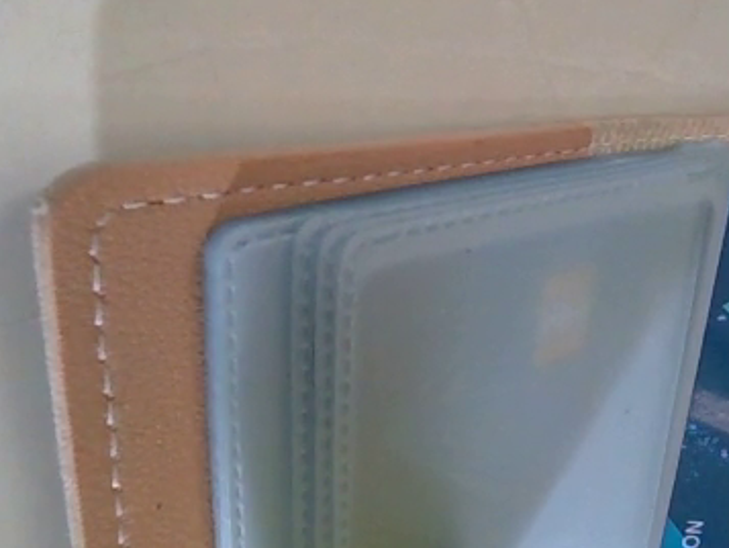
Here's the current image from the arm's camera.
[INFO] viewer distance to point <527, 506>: 0.094 meters
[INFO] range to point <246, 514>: 0.072 meters
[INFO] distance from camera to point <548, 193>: 0.081 meters
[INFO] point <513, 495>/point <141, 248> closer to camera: point <141, 248>
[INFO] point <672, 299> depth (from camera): 0.099 meters
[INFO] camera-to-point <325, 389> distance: 0.072 meters
